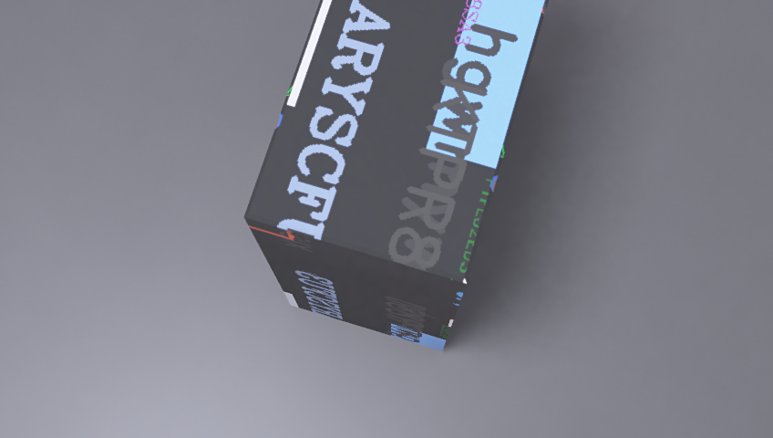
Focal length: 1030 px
- In this picture, how far from the camera is the spot at <365, 161>?
- 195 mm
- The box at pixel <391, 157> to the spot at <584, 159>, how far?
- 115 mm
- From the camera's point of view, is the spot at <243, 176> or the box at pixel <391, 157> farther away?
- the spot at <243, 176>
- How far does the spot at <328, 231> lie from the point of view of this shot?
- 192 mm
- Say which is more distant from the camera: the spot at <7, 119> or the spot at <510, 108>.
- the spot at <7, 119>
- Looking at this photo, what's the depth of the spot at <584, 159>?
- 295 mm
- Please compute the straight-line distance between the spot at <365, 161> and the spot at <186, 180>.
- 113 mm
